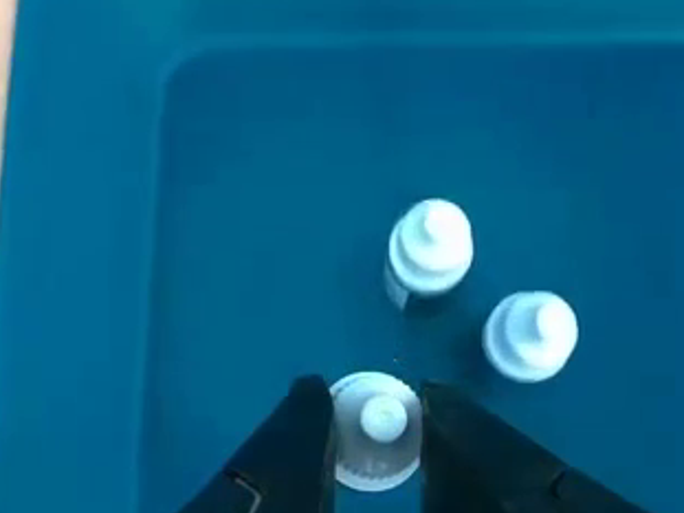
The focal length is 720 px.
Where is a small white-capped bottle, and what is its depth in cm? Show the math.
Location: (531, 324)
Endpoints: (482, 336), (577, 336)
Apparent span = 577 - 482 = 95 px
Actual span ~ 2.0 cm
Depth = focal length * actual span / apparent span = 720 * 2.0 / 95 = 15.2 cm
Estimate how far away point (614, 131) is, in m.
0.19
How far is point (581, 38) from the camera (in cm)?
19.5
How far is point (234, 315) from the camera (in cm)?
18.7
